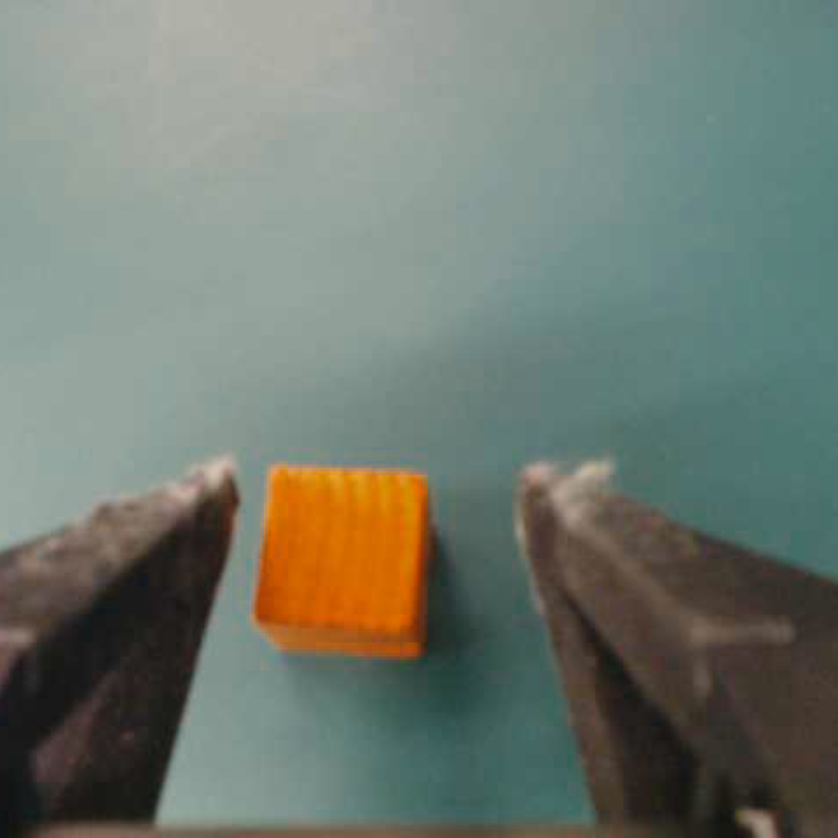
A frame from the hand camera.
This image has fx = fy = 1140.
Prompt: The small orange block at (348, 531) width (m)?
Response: 0.021

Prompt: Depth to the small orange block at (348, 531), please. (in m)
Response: 0.141

